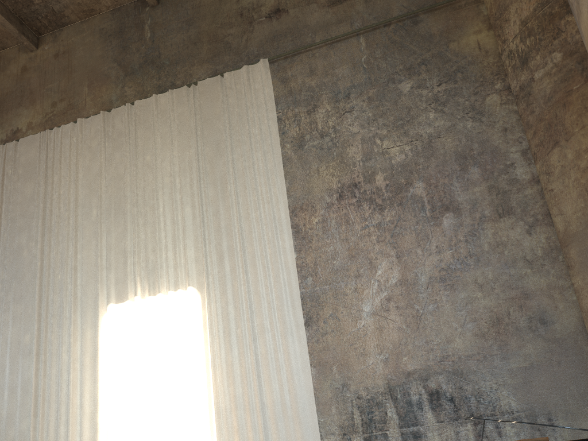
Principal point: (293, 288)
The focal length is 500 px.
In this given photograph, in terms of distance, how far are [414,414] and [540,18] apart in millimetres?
6268

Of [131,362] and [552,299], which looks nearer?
[552,299]

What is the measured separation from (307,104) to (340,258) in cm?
311

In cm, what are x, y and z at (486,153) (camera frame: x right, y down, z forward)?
(308, -216, 808)

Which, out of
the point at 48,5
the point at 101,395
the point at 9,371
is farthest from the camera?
the point at 48,5

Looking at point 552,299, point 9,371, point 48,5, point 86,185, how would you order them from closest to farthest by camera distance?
point 552,299 → point 9,371 → point 86,185 → point 48,5

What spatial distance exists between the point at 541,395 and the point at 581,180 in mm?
3022

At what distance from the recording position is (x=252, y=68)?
9700 millimetres

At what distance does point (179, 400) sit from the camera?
8.25 meters

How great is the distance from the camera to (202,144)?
9498 mm

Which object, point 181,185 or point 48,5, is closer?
point 181,185

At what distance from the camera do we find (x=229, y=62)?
10.1m

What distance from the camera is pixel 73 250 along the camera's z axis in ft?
31.7

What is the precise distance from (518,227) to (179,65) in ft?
24.3

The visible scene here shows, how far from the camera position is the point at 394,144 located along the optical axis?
8579 millimetres

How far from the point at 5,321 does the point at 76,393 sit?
2.26m

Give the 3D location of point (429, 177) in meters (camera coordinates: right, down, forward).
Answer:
(2.22, -1.82, 8.24)

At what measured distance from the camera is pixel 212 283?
28.4 ft

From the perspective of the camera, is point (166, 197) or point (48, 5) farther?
point (48, 5)

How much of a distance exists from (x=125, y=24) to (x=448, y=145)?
25.6 ft

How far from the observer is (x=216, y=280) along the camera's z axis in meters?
8.67

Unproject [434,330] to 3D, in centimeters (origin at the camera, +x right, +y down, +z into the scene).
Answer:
(211, 63, 756)

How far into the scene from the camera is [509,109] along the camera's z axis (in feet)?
26.8
